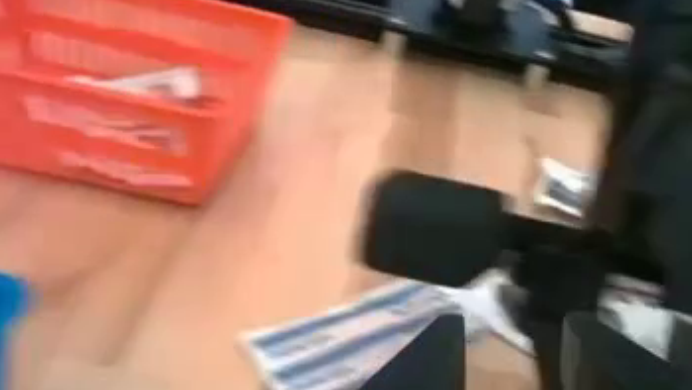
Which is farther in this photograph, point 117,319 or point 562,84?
point 562,84

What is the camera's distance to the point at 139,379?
228mm

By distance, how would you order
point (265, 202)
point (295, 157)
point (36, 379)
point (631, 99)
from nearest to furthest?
point (631, 99) → point (36, 379) → point (265, 202) → point (295, 157)

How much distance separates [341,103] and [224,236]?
14.3cm

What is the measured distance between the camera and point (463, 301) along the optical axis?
0.889 feet

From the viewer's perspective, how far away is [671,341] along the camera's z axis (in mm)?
179

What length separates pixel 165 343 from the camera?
241 mm

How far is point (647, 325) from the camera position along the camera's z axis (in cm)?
26.4

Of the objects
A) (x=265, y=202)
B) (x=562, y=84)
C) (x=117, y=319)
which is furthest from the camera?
(x=562, y=84)

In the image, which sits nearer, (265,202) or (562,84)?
(265,202)

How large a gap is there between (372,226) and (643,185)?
2.63 inches

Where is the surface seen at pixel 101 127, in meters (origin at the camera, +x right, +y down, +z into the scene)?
(-0.097, -0.027, 0.282)

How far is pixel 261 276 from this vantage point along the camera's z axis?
0.274 m

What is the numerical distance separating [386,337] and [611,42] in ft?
1.176

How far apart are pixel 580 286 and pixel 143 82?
0.858 ft

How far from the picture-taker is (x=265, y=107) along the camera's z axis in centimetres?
38.6

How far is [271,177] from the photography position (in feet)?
1.090

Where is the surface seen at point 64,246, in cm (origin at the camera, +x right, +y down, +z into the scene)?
(-11.1, 2.1, 27.7)

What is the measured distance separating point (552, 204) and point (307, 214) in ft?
0.427

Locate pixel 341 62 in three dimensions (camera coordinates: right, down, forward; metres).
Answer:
(-0.002, -0.090, 0.451)

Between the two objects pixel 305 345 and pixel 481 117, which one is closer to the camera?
pixel 305 345

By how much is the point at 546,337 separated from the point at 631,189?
55mm

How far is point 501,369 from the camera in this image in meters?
0.244
